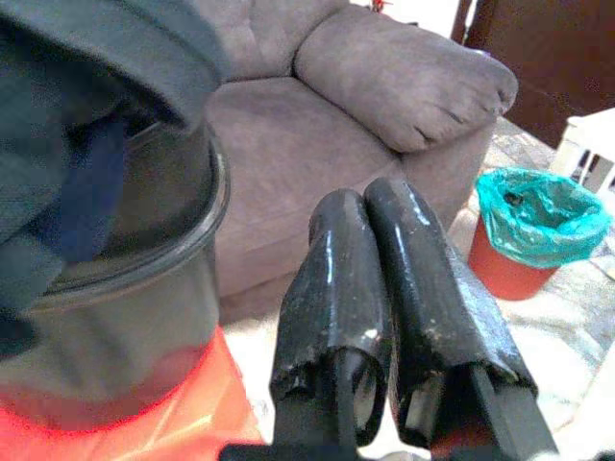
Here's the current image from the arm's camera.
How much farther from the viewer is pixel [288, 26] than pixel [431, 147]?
24.8 centimeters
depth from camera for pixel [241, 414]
42.0 centimeters
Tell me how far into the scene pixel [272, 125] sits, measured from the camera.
76.5 centimeters
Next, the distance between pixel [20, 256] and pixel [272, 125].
66.4 centimeters
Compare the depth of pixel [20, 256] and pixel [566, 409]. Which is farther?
pixel [566, 409]
